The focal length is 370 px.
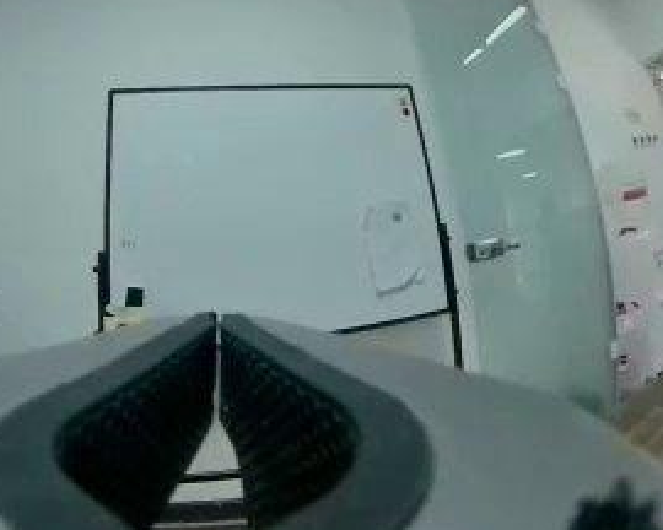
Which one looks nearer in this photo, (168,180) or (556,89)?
(168,180)

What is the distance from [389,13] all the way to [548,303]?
1.63 m

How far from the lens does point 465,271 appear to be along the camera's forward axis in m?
1.56

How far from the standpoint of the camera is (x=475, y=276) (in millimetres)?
1577

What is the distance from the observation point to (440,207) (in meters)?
1.52

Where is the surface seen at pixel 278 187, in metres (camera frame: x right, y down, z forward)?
(-0.171, -0.253, 1.228)

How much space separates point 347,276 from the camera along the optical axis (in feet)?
4.34

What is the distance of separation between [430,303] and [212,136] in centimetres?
98.7

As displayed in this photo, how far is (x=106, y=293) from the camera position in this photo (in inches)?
40.90

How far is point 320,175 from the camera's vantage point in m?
1.28

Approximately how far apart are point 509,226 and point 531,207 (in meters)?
0.17

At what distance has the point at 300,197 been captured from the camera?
125.8cm

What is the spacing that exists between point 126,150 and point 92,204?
1.187 feet

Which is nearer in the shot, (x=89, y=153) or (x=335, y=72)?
(x=89, y=153)

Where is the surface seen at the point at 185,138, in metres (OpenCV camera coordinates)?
(-0.476, -0.402, 1.107)

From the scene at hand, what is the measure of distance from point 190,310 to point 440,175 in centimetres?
107.9

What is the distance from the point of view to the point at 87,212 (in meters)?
1.23

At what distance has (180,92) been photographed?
109.2cm

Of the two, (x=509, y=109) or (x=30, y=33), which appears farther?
(x=509, y=109)

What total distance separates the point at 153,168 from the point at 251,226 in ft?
1.24

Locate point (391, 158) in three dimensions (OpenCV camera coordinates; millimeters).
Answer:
(236, -387, 1389)
